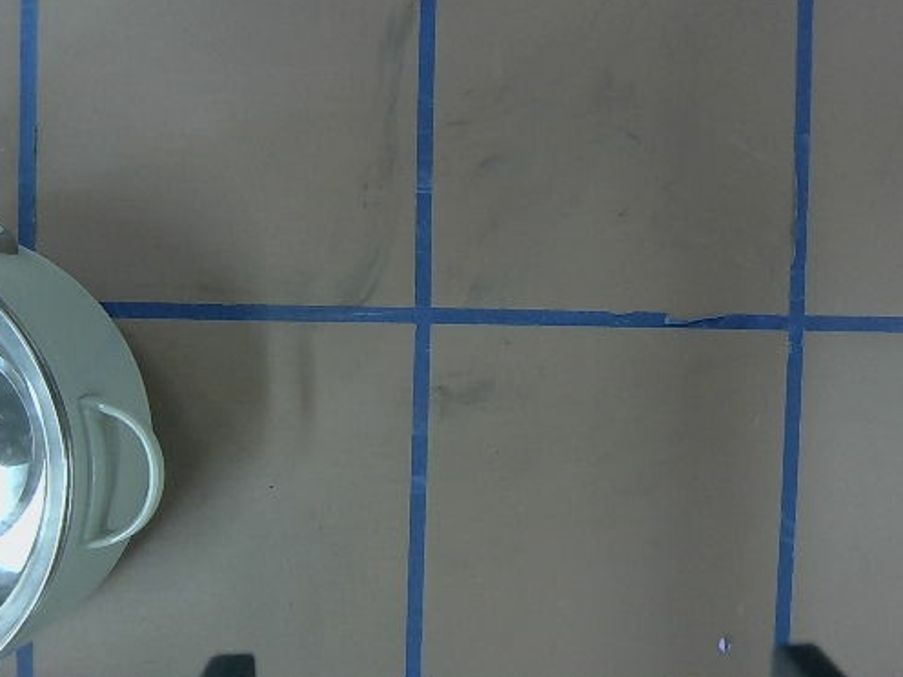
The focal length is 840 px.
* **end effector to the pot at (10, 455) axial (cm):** 31.2
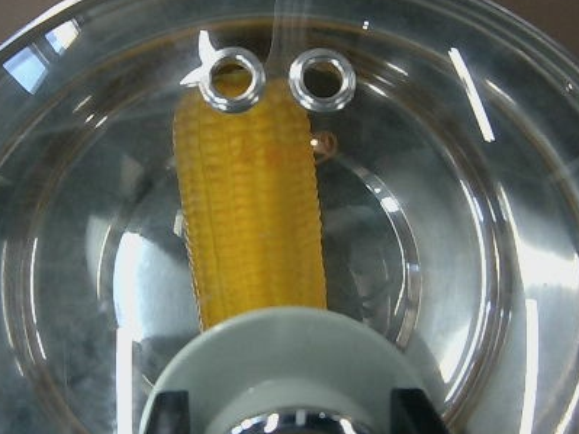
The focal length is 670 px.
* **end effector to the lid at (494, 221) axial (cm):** 9.5
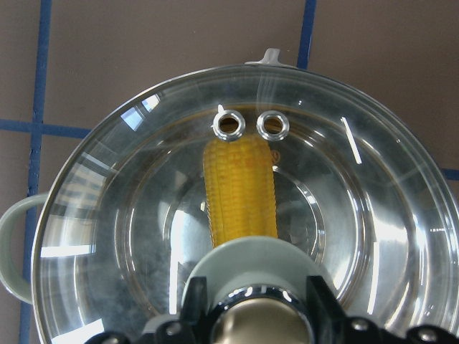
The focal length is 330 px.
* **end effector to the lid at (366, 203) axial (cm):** 8.4
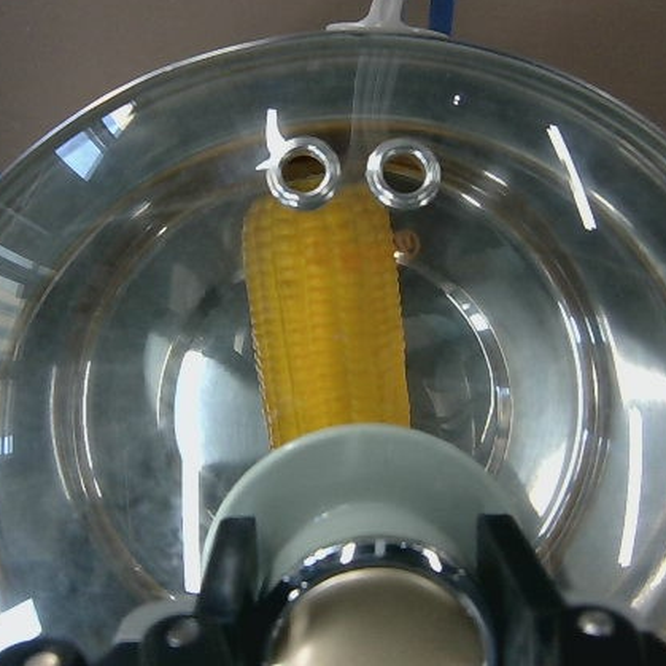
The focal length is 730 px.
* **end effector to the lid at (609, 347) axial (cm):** 8.7
